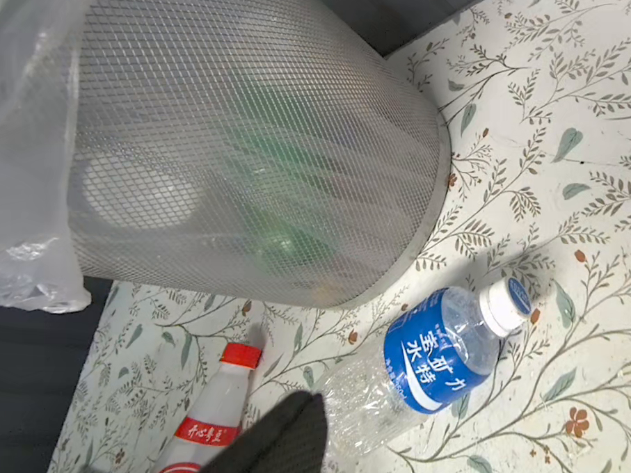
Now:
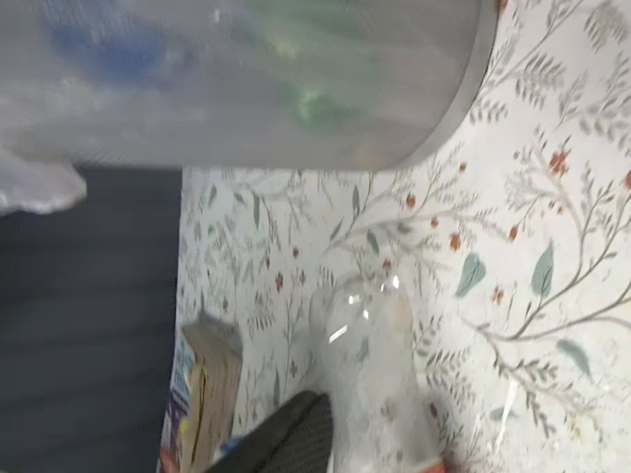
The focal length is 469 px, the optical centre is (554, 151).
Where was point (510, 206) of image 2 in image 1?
hidden
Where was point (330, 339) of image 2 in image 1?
out of view
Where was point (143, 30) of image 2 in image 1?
[202, 184]
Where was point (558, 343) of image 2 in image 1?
[468, 459]
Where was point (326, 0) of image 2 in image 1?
[327, 172]
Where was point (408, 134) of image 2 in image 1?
[363, 275]
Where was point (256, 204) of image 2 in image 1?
[187, 343]
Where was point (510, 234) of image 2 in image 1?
hidden
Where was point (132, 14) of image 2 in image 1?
[200, 173]
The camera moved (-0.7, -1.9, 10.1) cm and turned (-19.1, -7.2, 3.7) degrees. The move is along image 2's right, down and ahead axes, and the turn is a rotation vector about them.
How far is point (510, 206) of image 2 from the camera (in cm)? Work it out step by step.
In image 1: hidden, so can't triangulate
Estimated depth ~ 29.0 cm
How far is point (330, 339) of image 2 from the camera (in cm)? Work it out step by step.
In image 1: out of view, so can't triangulate
Estimated depth ~ 39.1 cm
